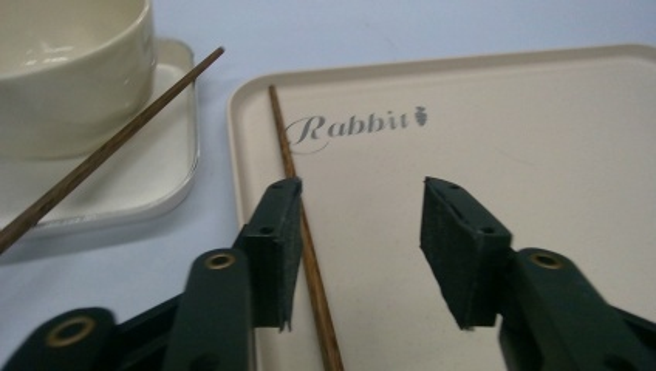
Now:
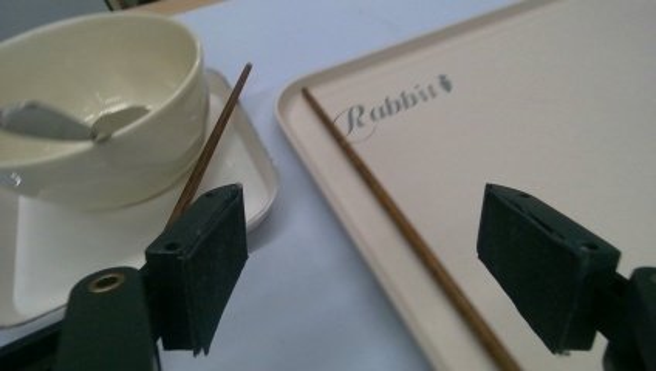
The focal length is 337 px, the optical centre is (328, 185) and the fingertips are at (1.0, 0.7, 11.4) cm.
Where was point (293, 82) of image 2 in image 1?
[261, 76]
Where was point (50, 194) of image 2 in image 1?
out of view
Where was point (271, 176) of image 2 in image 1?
[192, 167]
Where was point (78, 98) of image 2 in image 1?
[22, 42]
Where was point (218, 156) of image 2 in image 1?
[152, 134]
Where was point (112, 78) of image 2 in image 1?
[73, 28]
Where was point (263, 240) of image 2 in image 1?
[161, 231]
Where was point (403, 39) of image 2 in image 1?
[393, 60]
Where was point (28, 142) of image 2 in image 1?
out of view
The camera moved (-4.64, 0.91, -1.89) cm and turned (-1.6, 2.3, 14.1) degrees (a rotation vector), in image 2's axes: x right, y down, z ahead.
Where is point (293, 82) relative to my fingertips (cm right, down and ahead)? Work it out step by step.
Match in image 1: (261, 76)
Lens distortion: small
With the camera's turn undone = (261, 76) rotated by (1.6, -2.3, -14.1) degrees = (220, 86)
Shift in x = 220 - 293 = -73 px
Pixels from centre = 220 - 328 = -108 px
Depth = (focal length * move right - pixels from centre * move ahead) / shift = (337 * (-4.64) - (-108) * (-1.89)) / (-73) = (-1563.68 - 204.12) / (-73) = -1767.8 / (-73) = 24.2 cm
Right of the camera = (x - centre x) * depth / focal length = (293 - 328) * 24.2 / 337 = -2.5 cm
Down from the camera = (y - centre y) * depth / focal length = (82 - 185) * 24.2 / 337 = -7.4 cm
From the fingertips = (right, down, depth) - fingertips = (-2.5, -7.4, 24.2) - (1.0, 0.7, 11.4) = (-3.5, -8.1, 12.8) cm
Between the fingers? no
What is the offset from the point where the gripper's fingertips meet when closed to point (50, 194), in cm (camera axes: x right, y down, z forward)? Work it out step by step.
Match in image 1: out of view, so can't triangulate
Depth: about 14.7 cm
Right of the camera: about -12.3 cm
Down from the camera: about 0.4 cm
From the fingertips = (right, down, depth) - fingertips = (-12.3, 0.4, 14.7) - (1.0, 0.7, 11.4) = (-13.3, -0.3, 3.3) cm
Between the fingers? no
